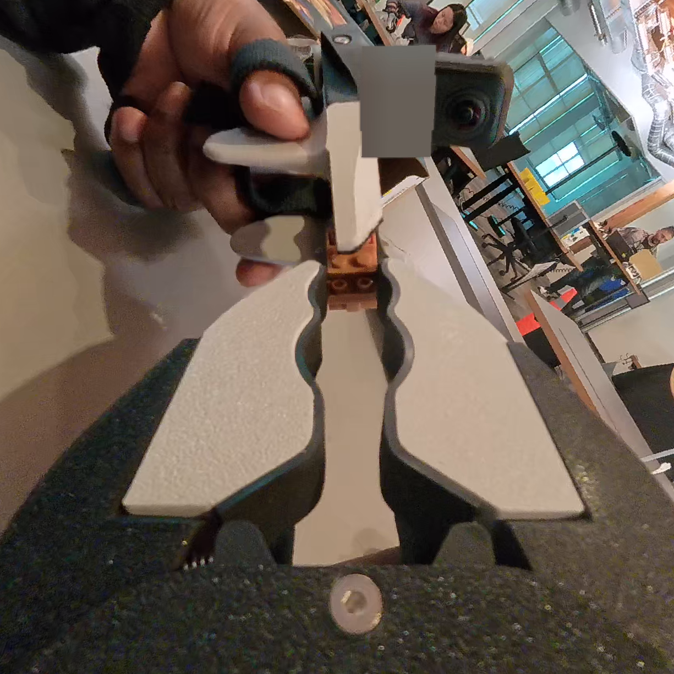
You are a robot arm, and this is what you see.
**Question:** What's the camera depth reading for the point at (316, 274)? Measure in mm. Leave out the unit.
**Answer:** 117

**Question:** camera to the point at (59, 40) distance pls
Measure in mm. Leave out the unit.
**Answer:** 216

**Question:** Guess how far the point at (21, 478) is from the lens. Measure in mm. Leave out the unit.
**Answer:** 143

